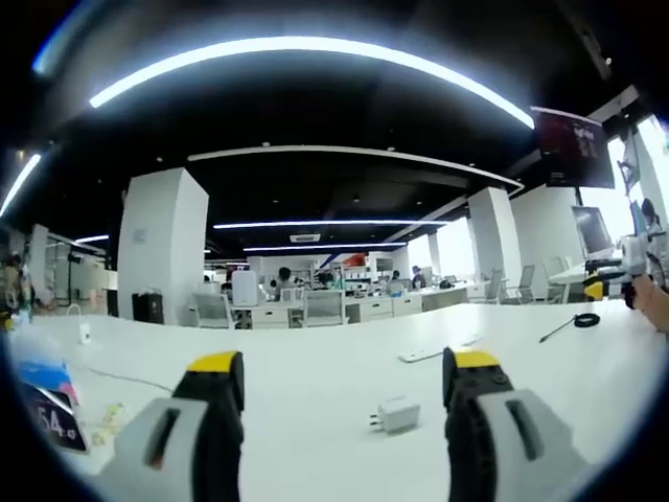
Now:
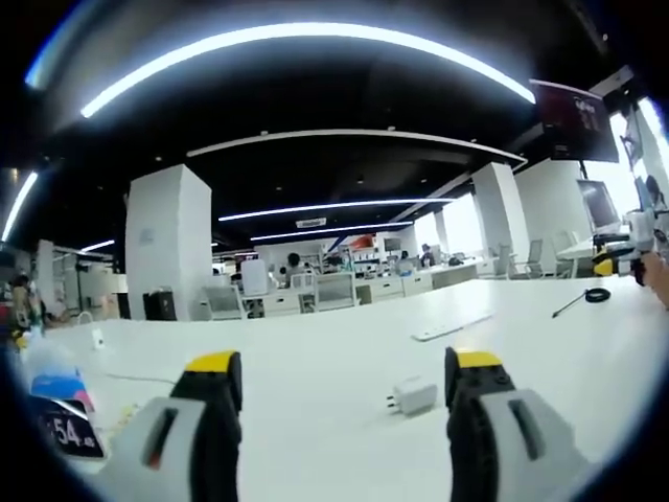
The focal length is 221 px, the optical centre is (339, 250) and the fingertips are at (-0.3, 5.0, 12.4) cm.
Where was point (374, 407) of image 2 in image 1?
[359, 424]
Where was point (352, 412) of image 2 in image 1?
[337, 428]
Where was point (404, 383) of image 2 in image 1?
[388, 402]
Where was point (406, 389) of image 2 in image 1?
[389, 408]
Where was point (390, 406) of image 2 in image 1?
[373, 424]
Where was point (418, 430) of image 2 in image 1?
[403, 446]
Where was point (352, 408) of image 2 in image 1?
[337, 424]
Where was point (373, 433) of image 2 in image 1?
[360, 448]
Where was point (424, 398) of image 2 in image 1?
[406, 417]
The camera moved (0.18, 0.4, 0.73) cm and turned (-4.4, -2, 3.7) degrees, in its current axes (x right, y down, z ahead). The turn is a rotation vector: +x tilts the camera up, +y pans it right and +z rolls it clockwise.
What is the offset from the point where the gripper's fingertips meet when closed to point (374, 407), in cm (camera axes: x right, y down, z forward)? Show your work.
Same point in image 1: (359, 424)
Lens distortion: too large to triangulate
Depth ≈ 24.2 cm
Right of the camera ≈ 4.9 cm
Down from the camera ≈ 21.4 cm
From the fingertips = (right, down, depth) − fingertips = (4.9, 21.4, 24.2) − (-0.3, 5.0, 12.4) = (5.2, 16.4, 11.8) cm
Would the fingertips close on that exact spot? no
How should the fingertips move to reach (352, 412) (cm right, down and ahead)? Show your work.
Same point in image 1: (337, 428)
Lens distortion: too large to triangulate
Depth ≈ 23.7 cm
Right of the camera ≈ 1.8 cm
Down from the camera ≈ 21.8 cm
From the fingertips = (right, down, depth) − fingertips = (1.8, 21.8, 23.7) − (-0.3, 5.0, 12.4) = (2.1, 16.8, 11.3) cm
Would the fingertips close on that exact spot? no
